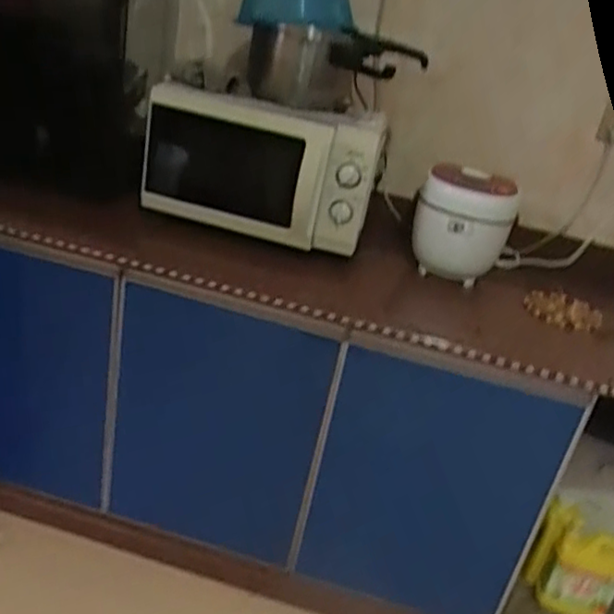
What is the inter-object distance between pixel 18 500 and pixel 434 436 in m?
0.94

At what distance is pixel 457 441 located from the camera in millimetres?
1214

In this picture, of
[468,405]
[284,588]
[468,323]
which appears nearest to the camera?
[468,405]

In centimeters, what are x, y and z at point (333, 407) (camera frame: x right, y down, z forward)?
(5.1, 19.4, 125.7)

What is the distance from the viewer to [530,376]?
42.47 inches

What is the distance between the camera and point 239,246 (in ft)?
4.20

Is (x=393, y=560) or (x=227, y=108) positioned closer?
(x=227, y=108)

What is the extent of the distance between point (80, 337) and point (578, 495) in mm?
1158

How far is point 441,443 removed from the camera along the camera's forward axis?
123.1 cm

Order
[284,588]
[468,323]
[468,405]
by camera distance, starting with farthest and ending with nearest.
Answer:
1. [284,588]
2. [468,323]
3. [468,405]

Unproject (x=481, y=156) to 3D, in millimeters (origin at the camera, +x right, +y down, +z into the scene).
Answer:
(414, -357, 1539)

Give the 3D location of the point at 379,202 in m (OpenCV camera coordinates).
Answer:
(0.170, -0.246, 1.518)

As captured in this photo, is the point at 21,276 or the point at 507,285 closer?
the point at 21,276

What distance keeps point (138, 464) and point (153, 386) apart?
0.24 meters

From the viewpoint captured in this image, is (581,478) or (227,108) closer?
(227,108)

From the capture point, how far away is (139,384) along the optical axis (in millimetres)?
1436

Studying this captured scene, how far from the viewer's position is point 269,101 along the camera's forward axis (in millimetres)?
1238

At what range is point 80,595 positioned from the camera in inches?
55.61

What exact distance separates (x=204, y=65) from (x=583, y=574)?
1.29m

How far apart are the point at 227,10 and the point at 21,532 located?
130.1 cm

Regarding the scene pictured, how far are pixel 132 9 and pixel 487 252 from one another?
35.42 inches

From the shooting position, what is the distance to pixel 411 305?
1.34m

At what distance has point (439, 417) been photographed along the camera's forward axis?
1198mm
